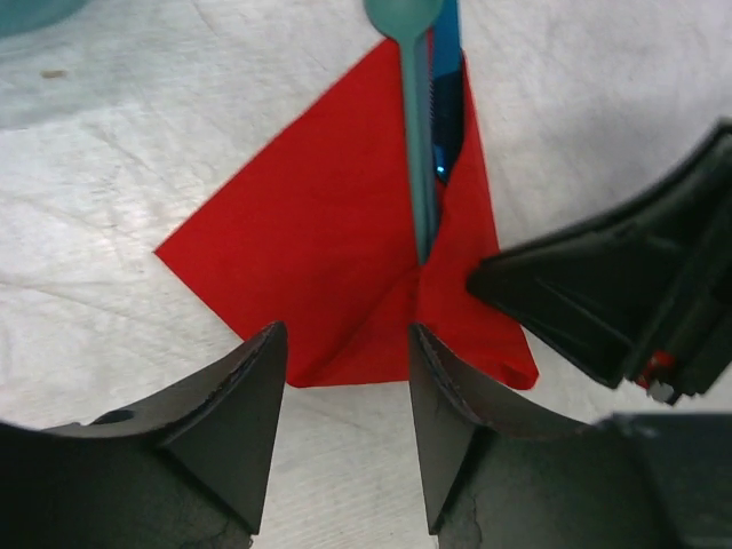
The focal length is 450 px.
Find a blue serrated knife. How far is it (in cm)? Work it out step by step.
Position in the image: (448, 109)
Endpoints: (432, 91), (462, 91)
Size in the image = 462 − 432 = 30 px
Physical size ≈ 1.7 cm
Depth = focal length × physical size ÷ size in the image = 450 × 1.7 ÷ 30 = 25.5 cm
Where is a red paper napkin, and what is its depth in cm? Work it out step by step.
Position in the image: (303, 240)
Endpoints: (280, 135), (514, 387)
Size in the image = √((514 − 280)² + (387 − 135)²) = 344 px
Physical size ≈ 18.4 cm
Depth = focal length × physical size ÷ size in the image = 450 × 18.4 ÷ 344 = 24.1 cm
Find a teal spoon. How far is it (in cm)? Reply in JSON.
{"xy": [405, 22], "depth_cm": 24.3}
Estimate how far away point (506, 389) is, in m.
0.089
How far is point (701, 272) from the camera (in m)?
0.153
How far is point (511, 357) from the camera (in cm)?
23.1
